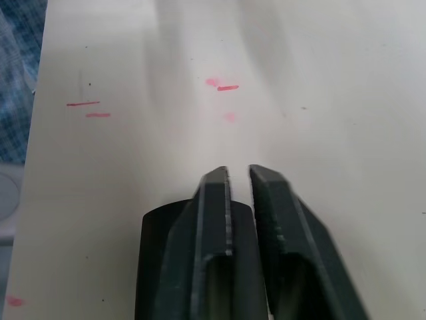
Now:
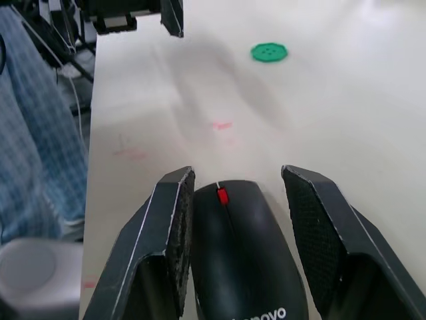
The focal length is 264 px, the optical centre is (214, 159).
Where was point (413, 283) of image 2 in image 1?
on the gripper
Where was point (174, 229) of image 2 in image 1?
on the gripper
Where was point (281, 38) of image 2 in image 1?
out of view
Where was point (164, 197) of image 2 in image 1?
on the gripper
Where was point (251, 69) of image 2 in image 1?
out of view
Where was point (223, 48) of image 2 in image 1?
out of view
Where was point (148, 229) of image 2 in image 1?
on the gripper
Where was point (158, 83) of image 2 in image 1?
out of view
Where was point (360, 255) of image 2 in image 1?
on the gripper
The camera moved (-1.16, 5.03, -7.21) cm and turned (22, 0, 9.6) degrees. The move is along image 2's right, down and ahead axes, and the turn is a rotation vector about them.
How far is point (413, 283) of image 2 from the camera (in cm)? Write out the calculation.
Same point in image 1: it moves with the camera, so can't triangulate
Estimated depth ≈ 5.5 cm
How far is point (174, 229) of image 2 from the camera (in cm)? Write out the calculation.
Same point in image 1: it moves with the camera, so can't triangulate
Estimated depth ≈ 6.5 cm
